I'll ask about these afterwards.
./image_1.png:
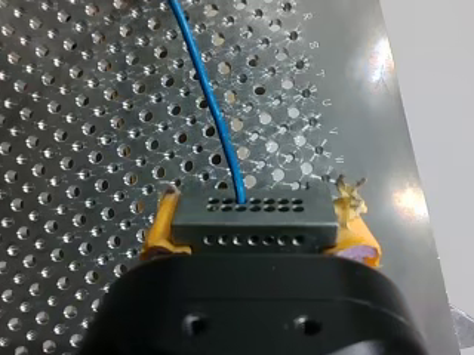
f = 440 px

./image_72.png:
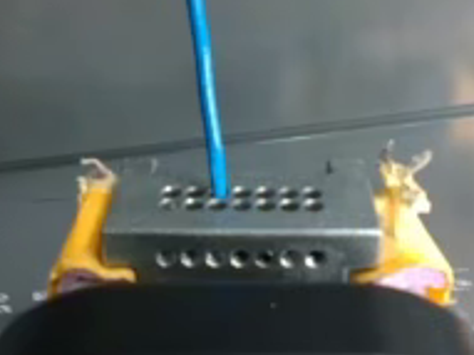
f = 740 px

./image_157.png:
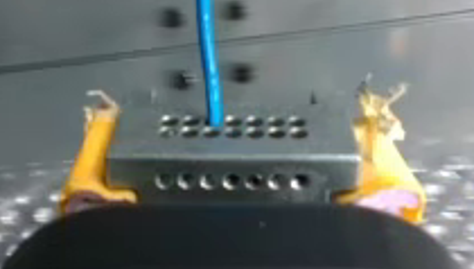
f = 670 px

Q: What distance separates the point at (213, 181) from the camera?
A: 11.5 cm
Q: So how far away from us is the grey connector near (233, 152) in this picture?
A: 11.3 cm
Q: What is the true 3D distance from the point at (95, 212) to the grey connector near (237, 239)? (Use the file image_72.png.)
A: 2.5 cm
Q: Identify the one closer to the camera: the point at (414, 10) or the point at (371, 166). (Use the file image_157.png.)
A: the point at (371, 166)
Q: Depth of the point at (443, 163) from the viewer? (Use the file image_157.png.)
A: 31.5 cm
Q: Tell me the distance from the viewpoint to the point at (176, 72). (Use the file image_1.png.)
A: 30.8 cm
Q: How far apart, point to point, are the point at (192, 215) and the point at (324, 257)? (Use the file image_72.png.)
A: 2.1 cm
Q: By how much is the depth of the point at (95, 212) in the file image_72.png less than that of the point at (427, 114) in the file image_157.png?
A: 19.0 cm
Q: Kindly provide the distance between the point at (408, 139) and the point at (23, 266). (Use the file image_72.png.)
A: 15.9 cm
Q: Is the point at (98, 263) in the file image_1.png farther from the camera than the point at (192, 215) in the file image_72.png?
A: yep
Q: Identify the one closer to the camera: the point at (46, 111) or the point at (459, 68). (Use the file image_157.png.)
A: the point at (459, 68)
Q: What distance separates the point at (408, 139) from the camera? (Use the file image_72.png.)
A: 23.7 cm
